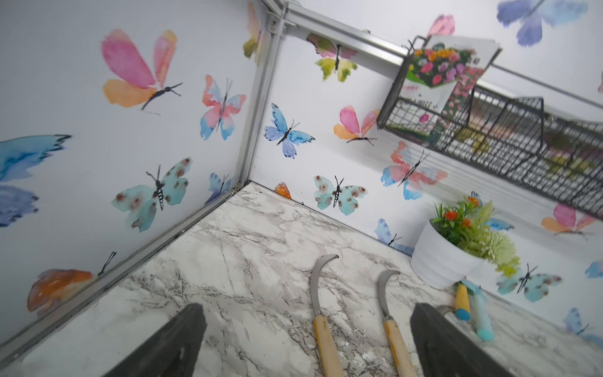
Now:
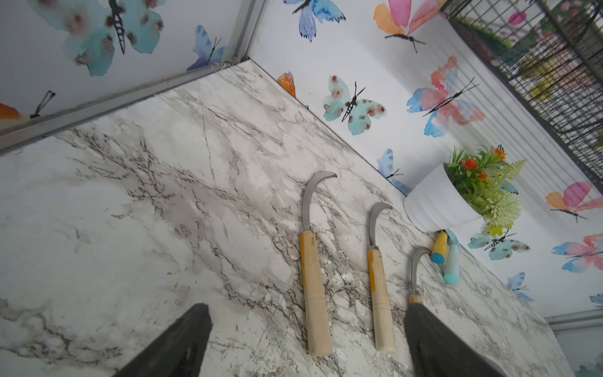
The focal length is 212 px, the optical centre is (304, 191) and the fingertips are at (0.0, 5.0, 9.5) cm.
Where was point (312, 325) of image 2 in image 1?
out of view
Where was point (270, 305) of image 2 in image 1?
out of view
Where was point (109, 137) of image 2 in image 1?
[154, 276]
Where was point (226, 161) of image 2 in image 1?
[241, 270]
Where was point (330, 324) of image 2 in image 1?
out of view
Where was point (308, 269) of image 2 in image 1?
[325, 355]
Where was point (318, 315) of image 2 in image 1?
out of view
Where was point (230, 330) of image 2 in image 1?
out of view
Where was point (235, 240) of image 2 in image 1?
[256, 340]
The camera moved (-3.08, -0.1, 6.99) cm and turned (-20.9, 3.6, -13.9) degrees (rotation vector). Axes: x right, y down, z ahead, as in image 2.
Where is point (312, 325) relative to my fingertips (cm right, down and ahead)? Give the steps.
Match in image 1: out of view, so can't triangulate
Depth by eye ≈ 21.9 cm
Right of the camera ≈ 0.8 cm
Down from the camera ≈ 12.9 cm
Offset = (right, down, depth) − fingertips = (0.8, 12.9, 21.9) − (0.0, 5.0, 9.5) = (0.8, 7.9, 12.4) cm
Is that point where the fingertips would close? no
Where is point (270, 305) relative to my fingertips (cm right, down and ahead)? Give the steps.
Match in image 1: out of view, so can't triangulate
Depth by eye ≈ 22.1 cm
Right of the camera ≈ -3.5 cm
Down from the camera ≈ 11.1 cm
Offset = (right, down, depth) − fingertips = (-3.5, 11.1, 22.1) − (0.0, 5.0, 9.5) = (-3.5, 6.1, 12.6) cm
Is that point where the fingertips would close? no
